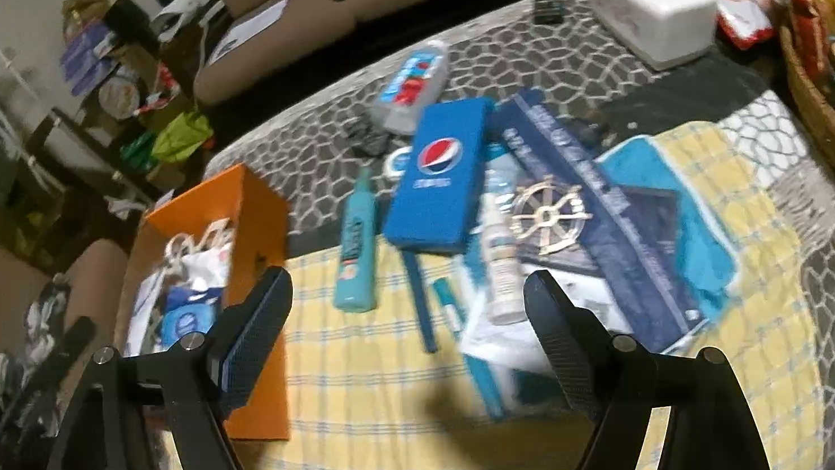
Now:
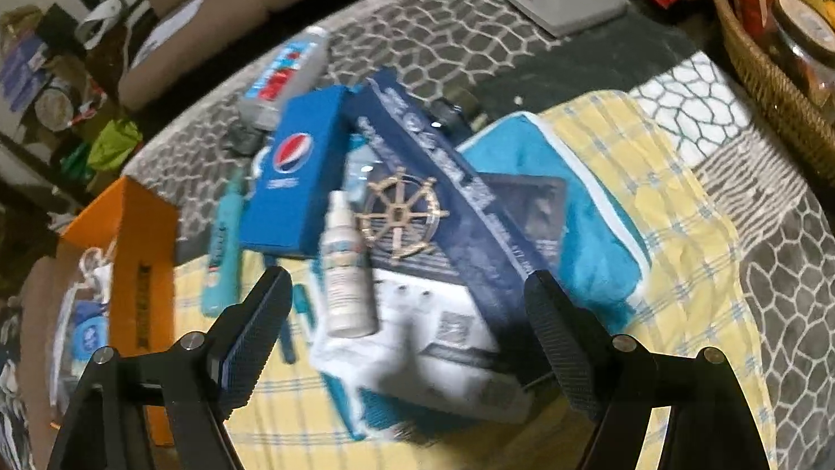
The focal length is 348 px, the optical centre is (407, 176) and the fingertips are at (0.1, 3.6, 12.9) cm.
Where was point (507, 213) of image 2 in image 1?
[638, 218]
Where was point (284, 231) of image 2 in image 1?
[439, 227]
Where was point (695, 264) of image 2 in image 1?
[770, 263]
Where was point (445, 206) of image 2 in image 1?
[589, 210]
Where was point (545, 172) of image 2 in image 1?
[663, 185]
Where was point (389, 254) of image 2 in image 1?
[537, 250]
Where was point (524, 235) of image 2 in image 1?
[650, 236]
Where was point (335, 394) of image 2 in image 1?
[479, 379]
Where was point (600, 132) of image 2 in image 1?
[698, 155]
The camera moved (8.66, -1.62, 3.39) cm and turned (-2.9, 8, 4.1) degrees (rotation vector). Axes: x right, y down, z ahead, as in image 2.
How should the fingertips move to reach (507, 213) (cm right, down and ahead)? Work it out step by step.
Match in image 1: (638, 218)
Lens distortion: too large to triangulate
Depth by eye ≈ 22.7 cm
Right of the camera ≈ 6.8 cm
Down from the camera ≈ 2.5 cm
Offset = (right, down, depth) − fingertips = (6.8, 2.5, 22.7) − (0.1, 3.6, 12.9) = (6.7, -1.1, 9.8) cm
If I closed now, would that point be between the fingertips? no
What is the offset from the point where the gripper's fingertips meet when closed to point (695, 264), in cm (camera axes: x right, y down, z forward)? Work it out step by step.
Match in image 1: (770, 263)
Lens distortion: too large to triangulate
Depth by eye ≈ 16.9 cm
Right of the camera ≈ 19.5 cm
Down from the camera ≈ 5.9 cm
Offset = (right, down, depth) − fingertips = (19.5, 5.9, 16.9) − (0.1, 3.6, 12.9) = (19.4, 2.3, 4.0) cm
If I closed now, would that point be between the fingertips? no
